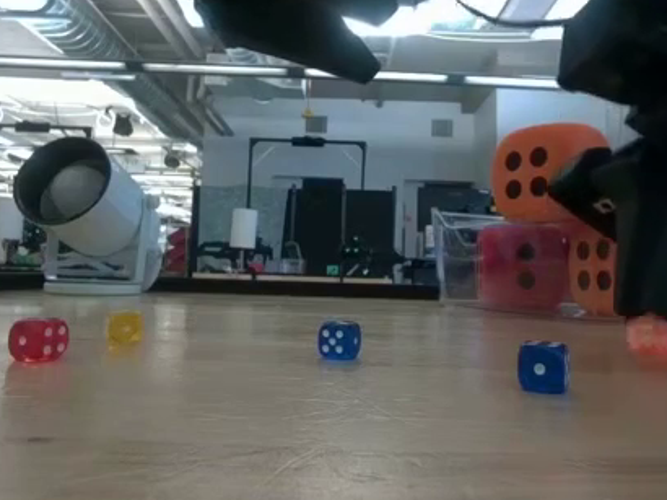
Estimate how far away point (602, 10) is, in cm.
22.5
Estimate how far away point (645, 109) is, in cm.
25.8
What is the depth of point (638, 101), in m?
0.26
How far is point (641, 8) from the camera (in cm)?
21.5
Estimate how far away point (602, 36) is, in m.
0.22
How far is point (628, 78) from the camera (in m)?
0.24
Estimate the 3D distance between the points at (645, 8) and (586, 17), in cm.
2.8
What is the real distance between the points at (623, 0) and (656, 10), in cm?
1.3
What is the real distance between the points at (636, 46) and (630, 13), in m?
0.01
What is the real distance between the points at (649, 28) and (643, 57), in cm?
1.5
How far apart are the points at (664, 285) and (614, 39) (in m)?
0.10
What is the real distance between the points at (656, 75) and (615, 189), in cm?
5.4
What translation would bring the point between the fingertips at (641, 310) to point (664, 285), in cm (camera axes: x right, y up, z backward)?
0.3, 1.1, 1.1
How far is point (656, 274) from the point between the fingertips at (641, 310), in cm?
1.7
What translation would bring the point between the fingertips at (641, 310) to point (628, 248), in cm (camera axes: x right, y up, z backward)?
0.4, 2.4, -1.8
